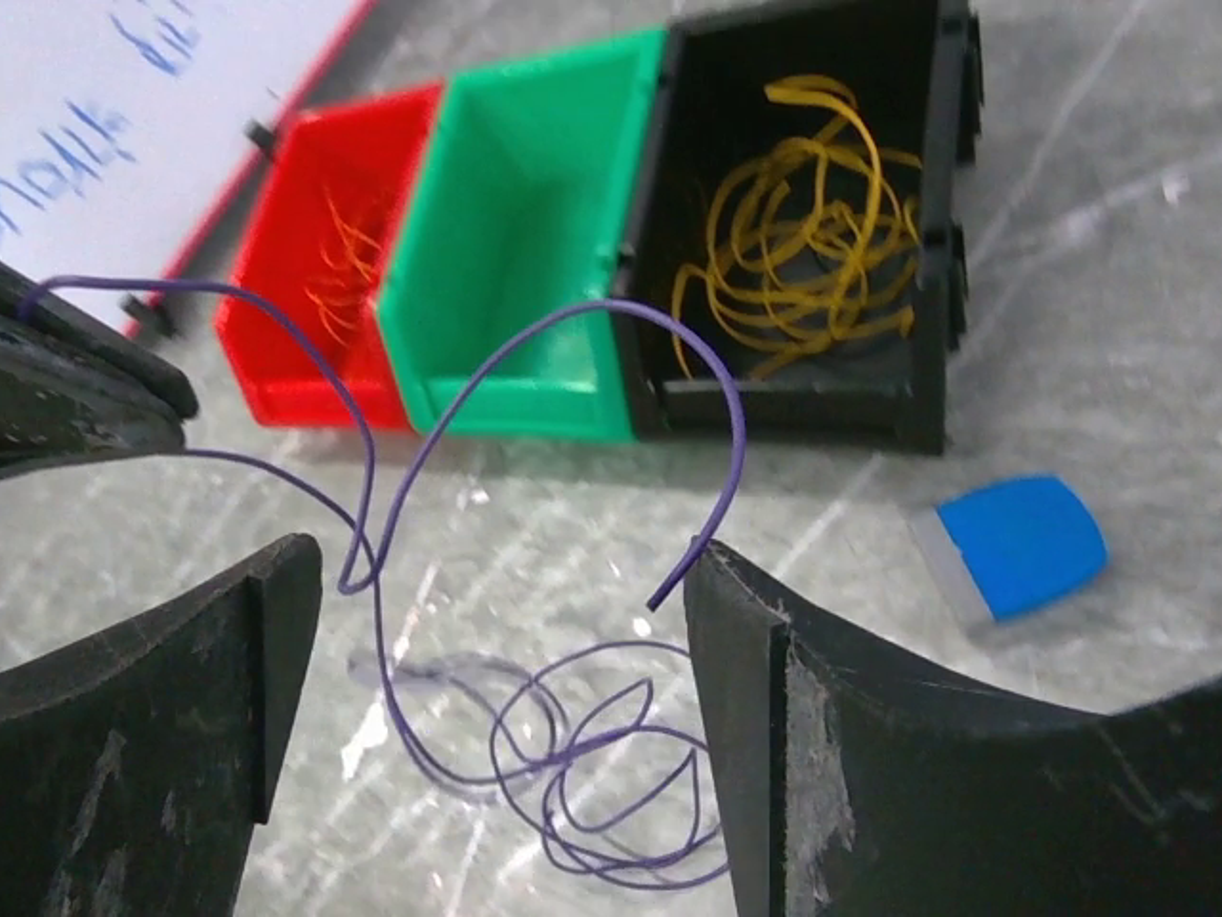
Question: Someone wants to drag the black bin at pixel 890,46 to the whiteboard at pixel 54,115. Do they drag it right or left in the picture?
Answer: left

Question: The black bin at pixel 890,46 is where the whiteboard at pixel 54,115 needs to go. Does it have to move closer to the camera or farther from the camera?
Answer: closer

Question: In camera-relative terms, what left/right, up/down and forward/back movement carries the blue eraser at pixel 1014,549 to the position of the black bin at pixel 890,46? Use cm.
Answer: left by 1.5 / up by 20.0 / forward by 6.2

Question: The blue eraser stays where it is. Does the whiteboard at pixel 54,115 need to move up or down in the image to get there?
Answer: down

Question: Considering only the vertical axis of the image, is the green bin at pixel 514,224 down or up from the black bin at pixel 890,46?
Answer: down

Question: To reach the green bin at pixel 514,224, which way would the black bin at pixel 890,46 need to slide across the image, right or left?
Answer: left

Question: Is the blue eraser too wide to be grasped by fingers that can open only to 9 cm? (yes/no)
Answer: No.

